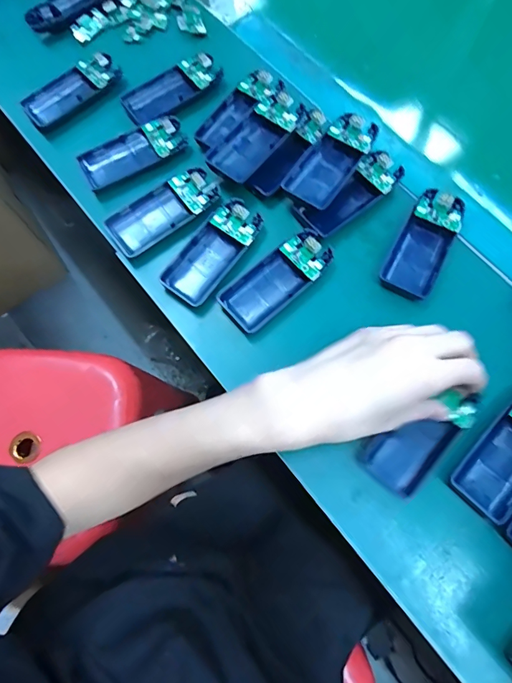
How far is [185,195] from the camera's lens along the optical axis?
37.8cm

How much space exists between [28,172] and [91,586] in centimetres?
119.7

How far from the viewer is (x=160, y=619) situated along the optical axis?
37.2 cm

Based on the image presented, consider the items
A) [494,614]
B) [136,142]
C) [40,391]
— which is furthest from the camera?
[40,391]

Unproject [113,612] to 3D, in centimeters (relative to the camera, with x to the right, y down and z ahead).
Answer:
(-12.5, 23.9, 36.8)

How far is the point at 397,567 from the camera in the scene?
0.303 metres

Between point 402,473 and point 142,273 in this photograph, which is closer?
point 402,473

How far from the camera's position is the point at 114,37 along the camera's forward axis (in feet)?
1.537

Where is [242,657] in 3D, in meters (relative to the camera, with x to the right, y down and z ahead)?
(-0.012, 0.274, 0.364)

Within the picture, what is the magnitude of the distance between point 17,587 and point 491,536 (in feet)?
1.153

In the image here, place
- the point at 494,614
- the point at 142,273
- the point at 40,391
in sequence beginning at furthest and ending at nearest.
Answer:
the point at 40,391 → the point at 142,273 → the point at 494,614

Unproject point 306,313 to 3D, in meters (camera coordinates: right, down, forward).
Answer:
(0.045, -0.024, 0.368)

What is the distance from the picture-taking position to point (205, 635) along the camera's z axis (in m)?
0.370

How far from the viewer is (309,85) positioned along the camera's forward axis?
44.0 centimetres

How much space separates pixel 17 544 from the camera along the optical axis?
27.7 centimetres

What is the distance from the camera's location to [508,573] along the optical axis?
30.1 centimetres

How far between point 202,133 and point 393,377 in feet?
0.989

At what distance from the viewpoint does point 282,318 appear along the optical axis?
365 millimetres

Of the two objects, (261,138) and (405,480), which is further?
(261,138)

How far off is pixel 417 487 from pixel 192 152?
0.362m

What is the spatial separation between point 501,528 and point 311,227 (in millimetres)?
274

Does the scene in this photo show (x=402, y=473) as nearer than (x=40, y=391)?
Yes

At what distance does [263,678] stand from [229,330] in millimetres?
297
